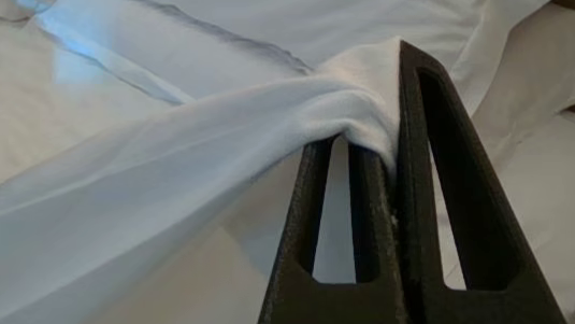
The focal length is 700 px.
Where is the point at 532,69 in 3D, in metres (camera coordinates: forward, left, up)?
(0.832, -0.300, 0.114)

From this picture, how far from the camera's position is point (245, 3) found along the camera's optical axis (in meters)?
0.862

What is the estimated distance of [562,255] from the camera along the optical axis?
0.722 metres

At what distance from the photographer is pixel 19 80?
1.072 m

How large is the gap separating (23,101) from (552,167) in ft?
2.405

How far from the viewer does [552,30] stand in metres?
0.871

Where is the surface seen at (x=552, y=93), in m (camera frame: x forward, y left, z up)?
(0.857, -0.335, 0.088)

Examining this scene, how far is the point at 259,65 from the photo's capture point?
0.866m

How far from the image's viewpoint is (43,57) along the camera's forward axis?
3.673ft

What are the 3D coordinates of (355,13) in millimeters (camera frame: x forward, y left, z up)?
(740, -74, 162)

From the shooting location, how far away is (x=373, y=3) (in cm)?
72.7

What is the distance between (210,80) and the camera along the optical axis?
35.74 inches

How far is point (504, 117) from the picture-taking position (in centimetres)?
78.8
